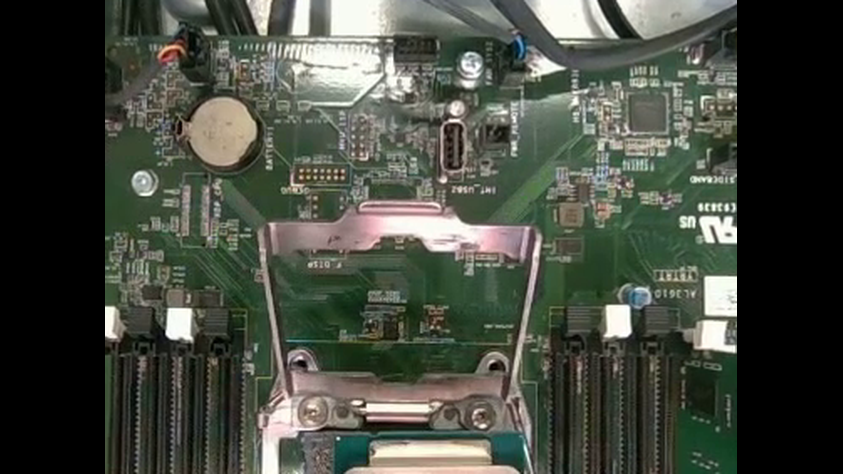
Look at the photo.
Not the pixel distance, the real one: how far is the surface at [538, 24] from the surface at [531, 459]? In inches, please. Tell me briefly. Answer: 4.6 inches
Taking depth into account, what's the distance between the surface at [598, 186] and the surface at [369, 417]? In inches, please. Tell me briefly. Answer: 3.6 inches
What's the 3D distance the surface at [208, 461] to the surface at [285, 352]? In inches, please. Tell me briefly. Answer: Looks like 1.6 inches.
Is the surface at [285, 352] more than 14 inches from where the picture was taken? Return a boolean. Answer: false
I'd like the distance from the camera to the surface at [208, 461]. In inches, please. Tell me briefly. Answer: Somewhere near 7.2 inches.
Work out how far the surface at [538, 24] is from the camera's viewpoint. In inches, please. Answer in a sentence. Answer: It's roughly 6.6 inches from the lens.
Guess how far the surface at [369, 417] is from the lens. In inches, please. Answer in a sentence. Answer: It's roughly 7.1 inches from the lens.
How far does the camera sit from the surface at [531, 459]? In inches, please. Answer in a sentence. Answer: The depth is 7.3 inches.
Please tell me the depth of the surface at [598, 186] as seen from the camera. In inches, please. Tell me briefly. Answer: Estimated at 7.7 inches.
